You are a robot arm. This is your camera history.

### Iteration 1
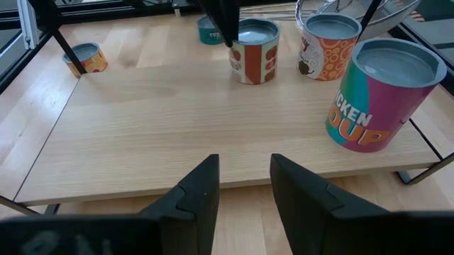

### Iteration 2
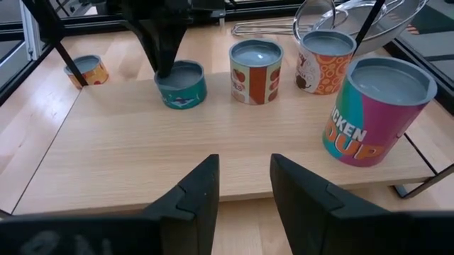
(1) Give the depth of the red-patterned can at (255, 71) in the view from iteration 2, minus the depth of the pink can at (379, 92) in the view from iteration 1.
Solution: 3.3 in
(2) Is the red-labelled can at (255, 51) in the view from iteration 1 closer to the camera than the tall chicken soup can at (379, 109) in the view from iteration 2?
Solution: no
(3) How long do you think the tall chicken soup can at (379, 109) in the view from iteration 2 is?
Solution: 4.1 in
